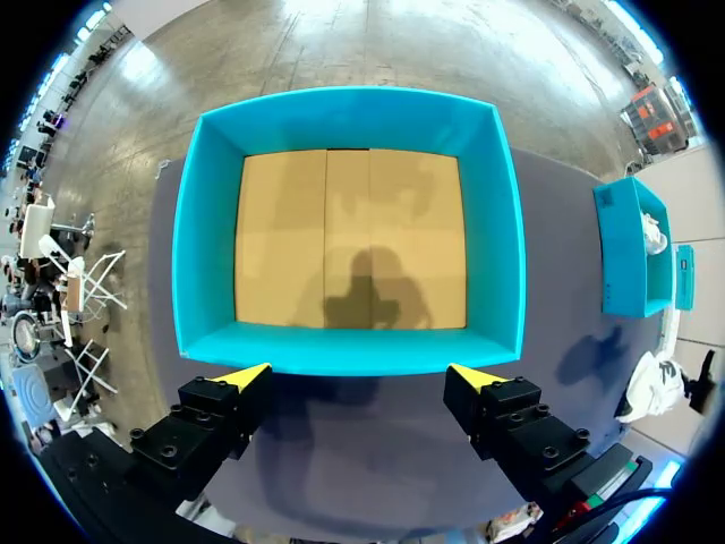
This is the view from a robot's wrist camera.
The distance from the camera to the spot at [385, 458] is 34 cm.
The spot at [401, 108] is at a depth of 23 cm.
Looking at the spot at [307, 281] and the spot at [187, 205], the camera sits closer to the spot at [187, 205].
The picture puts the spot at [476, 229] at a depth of 30 cm.
